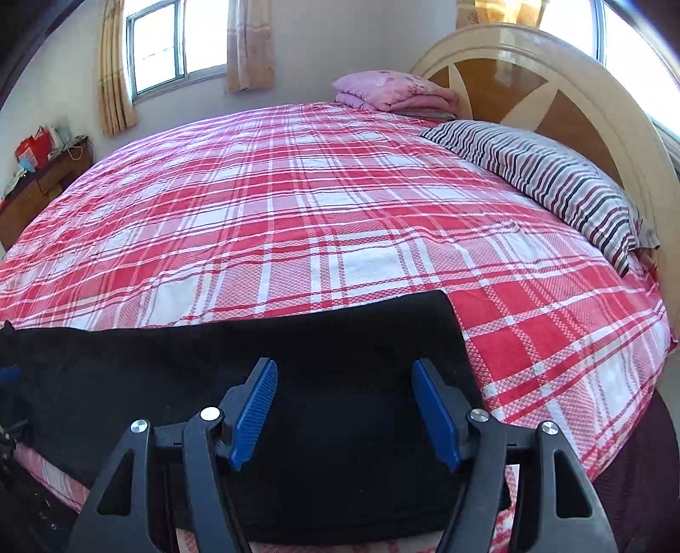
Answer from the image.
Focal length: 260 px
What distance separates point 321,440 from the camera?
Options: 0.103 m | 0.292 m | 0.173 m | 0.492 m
0.103 m
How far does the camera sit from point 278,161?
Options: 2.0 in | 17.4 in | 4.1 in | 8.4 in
17.4 in
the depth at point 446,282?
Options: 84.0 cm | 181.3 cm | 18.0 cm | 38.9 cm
18.0 cm
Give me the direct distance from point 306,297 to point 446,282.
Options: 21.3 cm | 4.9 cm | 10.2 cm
10.2 cm
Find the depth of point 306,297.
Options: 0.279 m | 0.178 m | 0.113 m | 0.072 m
0.178 m
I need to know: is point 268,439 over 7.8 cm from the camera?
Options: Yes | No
Yes
